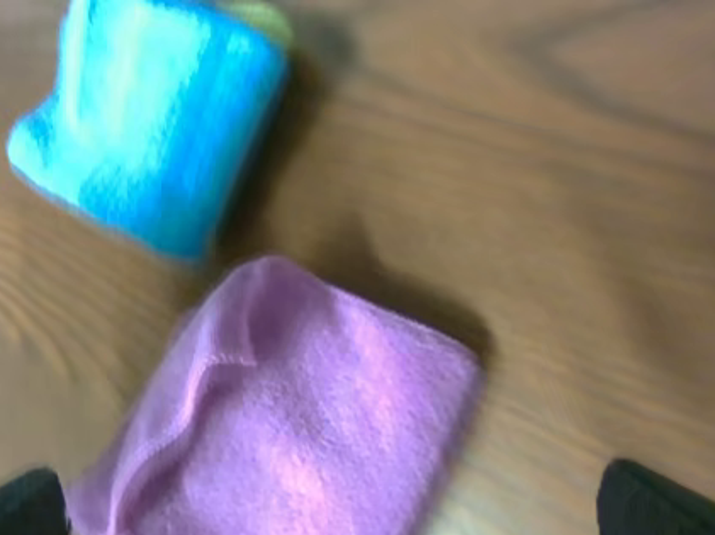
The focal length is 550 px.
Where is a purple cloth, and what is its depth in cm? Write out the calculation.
Pixel: (258, 486)
Edges: (148, 387), (421, 516)
Apparent size = √((421 − 148)² + (516 − 387)²) = 302 px
Physical size ≈ 12.1 cm
Distance = focal length × physical size ÷ apparent size = 550 × 12.1 ÷ 302 = 22.0 cm
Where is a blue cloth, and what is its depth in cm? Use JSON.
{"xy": [129, 146], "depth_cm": 29.1}
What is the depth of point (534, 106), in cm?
24.1
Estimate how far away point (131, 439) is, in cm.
22.7
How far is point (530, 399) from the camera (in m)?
0.214
